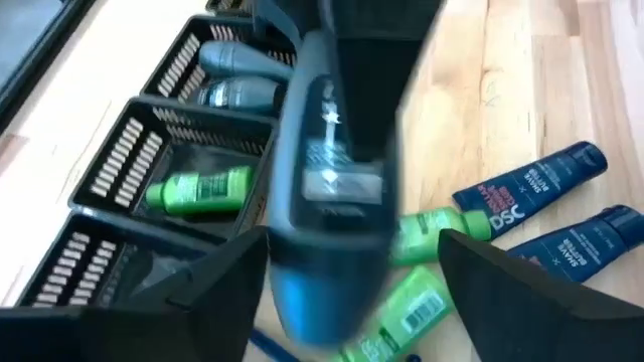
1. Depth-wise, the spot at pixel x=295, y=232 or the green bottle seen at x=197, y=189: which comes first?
Going with the spot at pixel x=295, y=232.
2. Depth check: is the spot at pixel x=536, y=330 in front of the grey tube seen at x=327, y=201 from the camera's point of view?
yes
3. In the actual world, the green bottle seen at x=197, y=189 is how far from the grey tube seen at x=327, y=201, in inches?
Roughly 8.5 inches in a straight line.
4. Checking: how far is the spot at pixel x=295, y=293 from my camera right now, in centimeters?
The camera is 10.8 centimeters from the spot at pixel x=295, y=293.
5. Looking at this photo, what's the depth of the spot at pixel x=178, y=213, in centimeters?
Its depth is about 29.1 centimeters.
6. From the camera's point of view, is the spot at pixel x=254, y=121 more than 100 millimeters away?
yes
